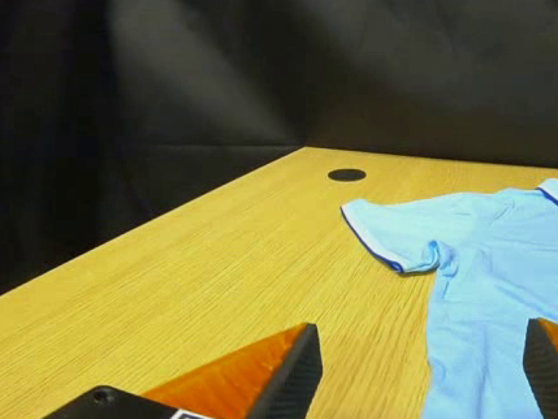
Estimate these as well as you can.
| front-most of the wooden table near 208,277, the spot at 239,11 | wooden table near 208,277 |
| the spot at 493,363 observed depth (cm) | 20.8 |
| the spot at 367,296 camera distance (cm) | 30.0 |
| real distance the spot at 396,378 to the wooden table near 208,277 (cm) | 17.8 |
